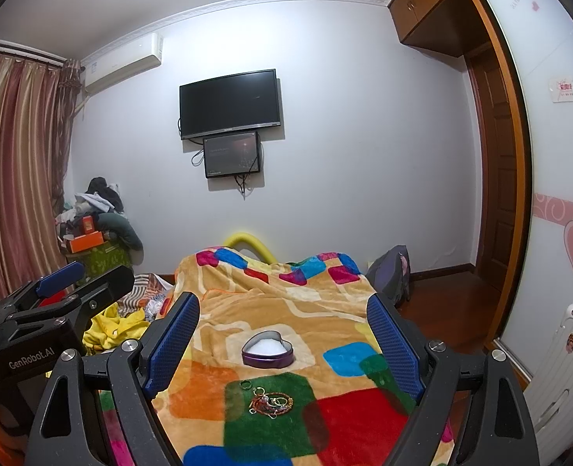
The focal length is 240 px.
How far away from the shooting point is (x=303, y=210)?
5.613ft

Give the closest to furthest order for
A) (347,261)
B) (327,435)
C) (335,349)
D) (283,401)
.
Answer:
(327,435), (283,401), (335,349), (347,261)

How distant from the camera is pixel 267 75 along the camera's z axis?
4.651 feet

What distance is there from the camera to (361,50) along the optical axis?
4.625 ft

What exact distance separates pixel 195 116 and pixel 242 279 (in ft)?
4.154

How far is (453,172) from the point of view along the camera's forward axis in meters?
1.620

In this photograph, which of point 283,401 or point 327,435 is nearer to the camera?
point 327,435

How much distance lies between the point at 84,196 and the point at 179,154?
0.886 m

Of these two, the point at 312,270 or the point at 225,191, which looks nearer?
the point at 312,270

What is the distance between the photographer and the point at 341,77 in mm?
1474

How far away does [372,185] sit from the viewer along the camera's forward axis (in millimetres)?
1662

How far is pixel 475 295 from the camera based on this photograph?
1451mm

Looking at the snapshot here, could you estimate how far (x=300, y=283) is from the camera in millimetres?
984

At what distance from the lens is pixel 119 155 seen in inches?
63.24

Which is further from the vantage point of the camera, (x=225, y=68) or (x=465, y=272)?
(x=465, y=272)

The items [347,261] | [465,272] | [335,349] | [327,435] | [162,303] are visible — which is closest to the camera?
[327,435]

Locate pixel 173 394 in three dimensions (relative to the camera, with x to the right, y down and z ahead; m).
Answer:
(-0.183, 0.265, 0.298)

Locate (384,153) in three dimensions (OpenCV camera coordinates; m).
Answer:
(0.719, -0.582, 1.604)

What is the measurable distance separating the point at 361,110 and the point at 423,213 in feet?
3.051

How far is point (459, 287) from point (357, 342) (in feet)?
5.754

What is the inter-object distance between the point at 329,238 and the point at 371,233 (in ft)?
1.061

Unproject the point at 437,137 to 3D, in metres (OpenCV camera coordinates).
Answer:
(1.227, -0.764, 1.558)

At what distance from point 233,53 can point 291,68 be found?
1.544ft
